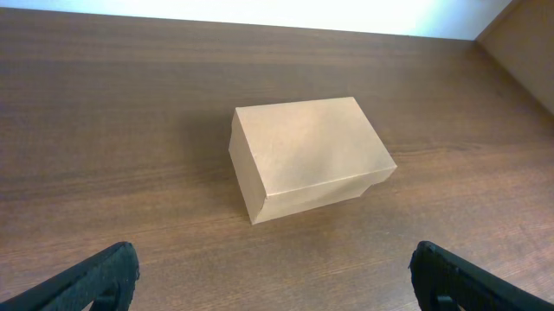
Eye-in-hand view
Does the gap between the lens and the point at x=232, y=63 exceed 0.23 m? Answer yes or no. Yes
Does the gap between the lens and the point at x=444, y=238 exceed 0.2 m? Answer yes or no. Yes
Does the gap between the lens and the point at x=380, y=57 exceed 0.34 m? Answer yes or no. Yes
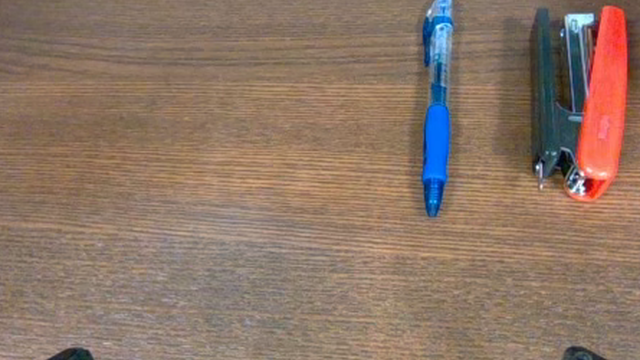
Does the gap between the lens and the point at x=368, y=65 exceed 0.2 m? Answer yes or no. Yes
Does the gap between the lens and the point at x=304, y=248 exceed 0.45 m? Answer yes or no. No
Does the gap between the lens and the point at x=154, y=136 exceed 0.1 m? Answer yes or no. Yes
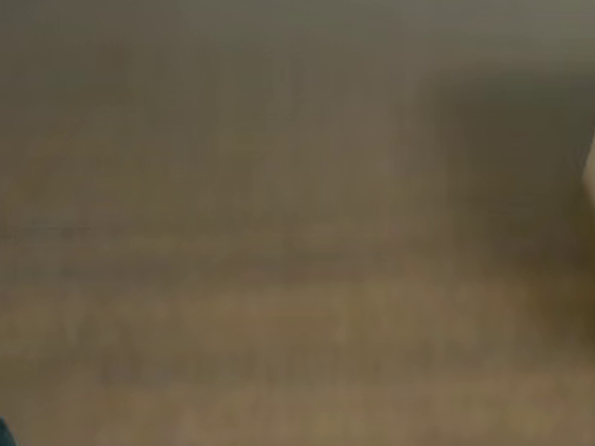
Does the gap between the lens and the point at x=404, y=58 exceed 0.6 m? Answer yes or no. No
Does the gap between the lens and the point at x=582, y=283 exceed 0.6 m? Answer yes or no. No
Does the gap between the lens and the point at x=318, y=321 exceed 0.2 m? Answer yes or no. Yes
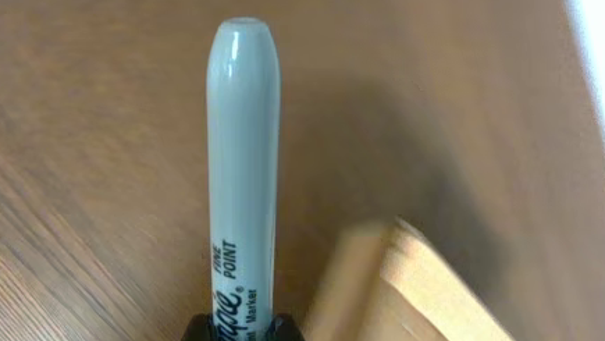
Does the gap between the lens and the point at x=60, y=38 exceed 0.1 m? Answer yes or no. Yes
Does the gap between the lens and the point at x=367, y=75 exceed 0.1 m? Answer yes or no. Yes
Does the gap between the lens and the point at x=102, y=180 exceed 0.4 m? Answer yes or no. No
